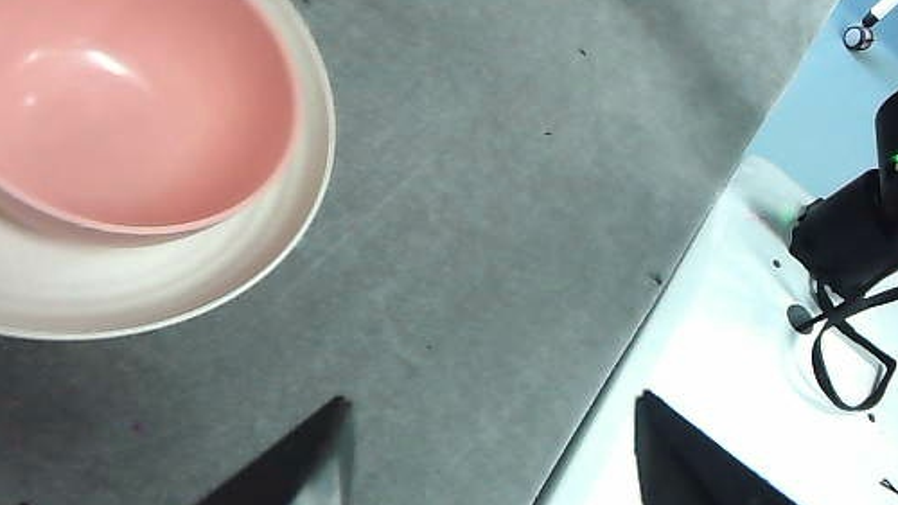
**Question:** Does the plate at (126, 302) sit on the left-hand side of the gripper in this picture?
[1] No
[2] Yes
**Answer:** [2]

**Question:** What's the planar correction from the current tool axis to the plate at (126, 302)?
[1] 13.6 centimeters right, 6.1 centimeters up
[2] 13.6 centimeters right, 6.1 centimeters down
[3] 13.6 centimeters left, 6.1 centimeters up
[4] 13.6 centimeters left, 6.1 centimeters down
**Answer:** [4]

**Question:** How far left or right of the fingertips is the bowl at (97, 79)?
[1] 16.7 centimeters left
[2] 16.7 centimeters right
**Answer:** [1]

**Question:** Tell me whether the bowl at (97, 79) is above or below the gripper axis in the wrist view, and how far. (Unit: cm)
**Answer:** 0.7 centimeters up.

